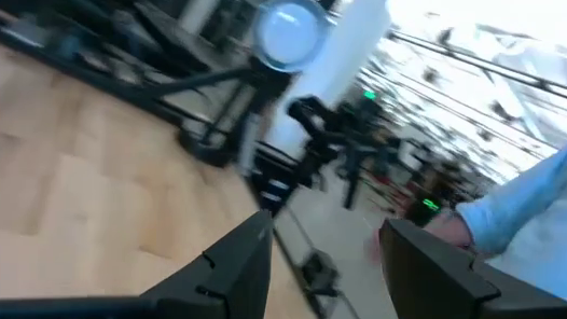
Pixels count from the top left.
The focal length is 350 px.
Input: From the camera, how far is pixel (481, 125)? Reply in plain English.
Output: About 291 cm.
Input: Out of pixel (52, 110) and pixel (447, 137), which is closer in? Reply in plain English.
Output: Pixel (52, 110) is closer to the camera.
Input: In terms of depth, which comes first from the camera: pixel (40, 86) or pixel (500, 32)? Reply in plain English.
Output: I'd say pixel (40, 86).
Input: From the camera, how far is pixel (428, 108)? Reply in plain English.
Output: Its depth is about 304 cm.
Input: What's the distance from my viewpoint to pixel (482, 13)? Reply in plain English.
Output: It's about 278 cm away.
